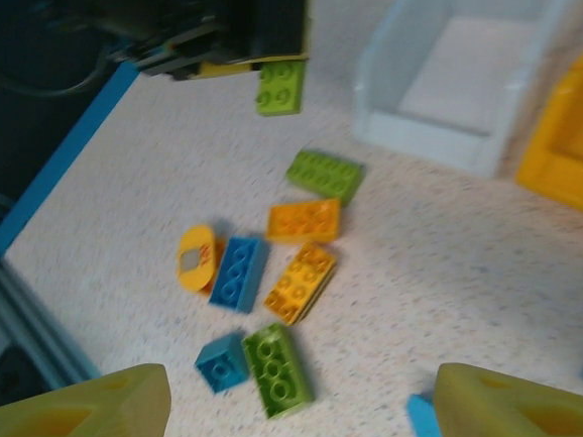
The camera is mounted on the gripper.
Operator: Would the claim 'the blue lego near (x=236, y=286) sits to the left of the short green brick near (x=326, y=175) from the camera's view' be accurate?
Options: yes | no
Robot: yes
Operator: Tapping the short green brick near (x=326, y=175) on its right side as the camera sees it: will that move the short green brick near (x=326, y=175) away from the blue lego near (x=236, y=286)?
Options: yes | no
Robot: no
